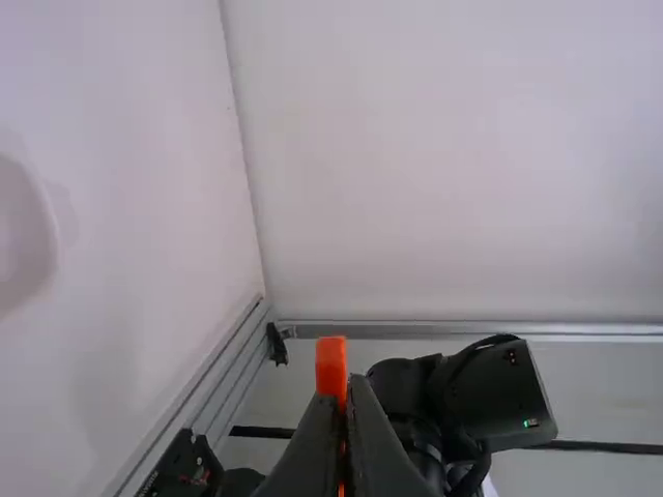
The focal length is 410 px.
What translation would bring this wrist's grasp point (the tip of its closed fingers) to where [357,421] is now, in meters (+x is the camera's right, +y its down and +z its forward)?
(0.003, -0.005, -0.025)

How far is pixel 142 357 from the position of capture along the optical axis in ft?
1.759

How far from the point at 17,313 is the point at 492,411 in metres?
0.411

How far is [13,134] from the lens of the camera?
371 millimetres

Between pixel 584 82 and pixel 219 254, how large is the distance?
0.750 meters

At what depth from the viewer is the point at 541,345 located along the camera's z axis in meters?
0.894

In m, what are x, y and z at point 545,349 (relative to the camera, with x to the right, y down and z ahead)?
(0.454, 0.215, 0.890)

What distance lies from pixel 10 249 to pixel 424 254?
2.376 ft

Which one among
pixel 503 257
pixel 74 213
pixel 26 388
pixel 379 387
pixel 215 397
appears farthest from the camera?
pixel 503 257

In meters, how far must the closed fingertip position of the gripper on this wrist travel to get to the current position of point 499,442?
0.191

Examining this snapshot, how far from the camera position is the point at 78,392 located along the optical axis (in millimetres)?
431

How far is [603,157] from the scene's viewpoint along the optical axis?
2.551 ft

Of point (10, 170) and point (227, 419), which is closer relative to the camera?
point (10, 170)

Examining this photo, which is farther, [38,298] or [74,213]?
[74,213]

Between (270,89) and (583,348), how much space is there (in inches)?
34.23

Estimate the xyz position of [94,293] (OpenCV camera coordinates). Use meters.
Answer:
(-0.280, 0.047, 0.458)

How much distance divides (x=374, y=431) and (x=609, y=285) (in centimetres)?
97.2

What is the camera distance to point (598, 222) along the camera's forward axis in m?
0.817

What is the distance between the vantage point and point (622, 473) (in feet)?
2.172

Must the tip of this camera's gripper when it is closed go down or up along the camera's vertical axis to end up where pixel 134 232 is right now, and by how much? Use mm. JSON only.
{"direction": "up", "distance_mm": 61}

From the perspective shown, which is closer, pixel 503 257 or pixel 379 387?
pixel 379 387

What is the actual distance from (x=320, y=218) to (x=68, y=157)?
1.773ft

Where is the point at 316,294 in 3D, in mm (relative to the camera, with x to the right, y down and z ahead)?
(-58, 101, 975)

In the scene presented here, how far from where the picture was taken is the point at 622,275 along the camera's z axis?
33.26 inches

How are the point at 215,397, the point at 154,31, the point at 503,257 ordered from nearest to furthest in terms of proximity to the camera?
the point at 154,31
the point at 215,397
the point at 503,257

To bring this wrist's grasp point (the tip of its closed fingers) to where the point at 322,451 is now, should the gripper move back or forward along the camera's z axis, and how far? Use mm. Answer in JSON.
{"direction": "back", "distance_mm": 33}

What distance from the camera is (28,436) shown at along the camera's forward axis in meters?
0.376
